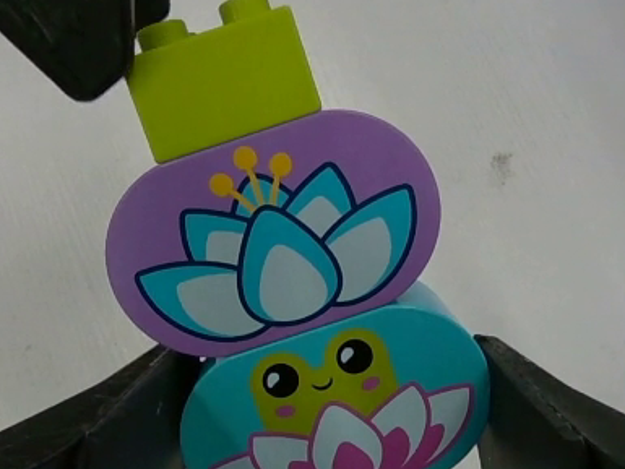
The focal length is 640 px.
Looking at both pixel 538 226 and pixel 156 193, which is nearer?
pixel 156 193

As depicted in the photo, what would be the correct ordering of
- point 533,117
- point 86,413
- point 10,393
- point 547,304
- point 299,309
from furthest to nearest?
point 533,117
point 547,304
point 10,393
point 299,309
point 86,413

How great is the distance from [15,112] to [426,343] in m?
0.28

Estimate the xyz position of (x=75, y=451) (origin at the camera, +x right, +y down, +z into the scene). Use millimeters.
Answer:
(-31, 28, 83)

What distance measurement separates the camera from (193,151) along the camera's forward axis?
0.11 meters

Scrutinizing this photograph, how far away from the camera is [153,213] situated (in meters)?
0.11

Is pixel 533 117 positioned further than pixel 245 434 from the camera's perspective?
Yes

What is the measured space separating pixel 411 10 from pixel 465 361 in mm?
308

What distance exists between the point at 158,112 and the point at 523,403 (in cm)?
7.8

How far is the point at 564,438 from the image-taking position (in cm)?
8.3

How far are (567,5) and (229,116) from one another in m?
0.36

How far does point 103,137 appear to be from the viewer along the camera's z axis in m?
0.33

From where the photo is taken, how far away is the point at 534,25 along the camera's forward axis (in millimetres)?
395

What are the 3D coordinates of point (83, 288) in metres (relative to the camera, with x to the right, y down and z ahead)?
(-0.109, 0.026, 0.308)

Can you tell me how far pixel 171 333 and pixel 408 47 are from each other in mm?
299

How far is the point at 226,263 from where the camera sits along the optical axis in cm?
11.5

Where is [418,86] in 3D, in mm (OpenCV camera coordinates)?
(61, -85, 369)

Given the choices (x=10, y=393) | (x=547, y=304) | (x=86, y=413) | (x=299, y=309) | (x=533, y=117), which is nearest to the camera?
(x=86, y=413)

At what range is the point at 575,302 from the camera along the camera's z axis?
0.34m

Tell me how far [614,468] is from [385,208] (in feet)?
0.19

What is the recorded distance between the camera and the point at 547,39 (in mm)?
393

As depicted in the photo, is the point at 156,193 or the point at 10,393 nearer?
the point at 156,193

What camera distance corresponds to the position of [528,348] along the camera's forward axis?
33.0cm
